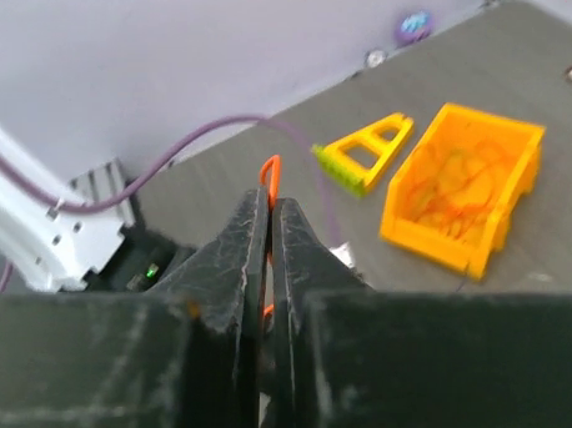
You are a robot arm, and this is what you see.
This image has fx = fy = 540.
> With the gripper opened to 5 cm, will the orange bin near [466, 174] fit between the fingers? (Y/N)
N
